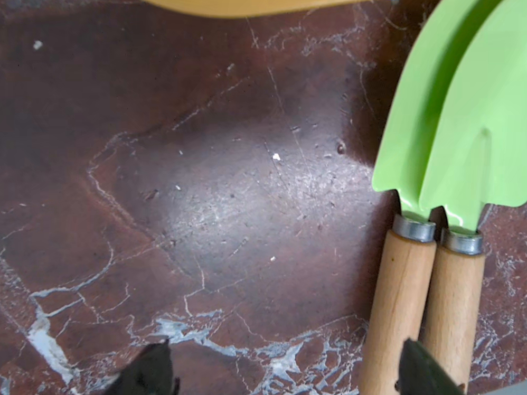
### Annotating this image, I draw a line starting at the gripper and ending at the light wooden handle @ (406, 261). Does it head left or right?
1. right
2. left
1

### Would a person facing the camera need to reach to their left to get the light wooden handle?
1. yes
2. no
1

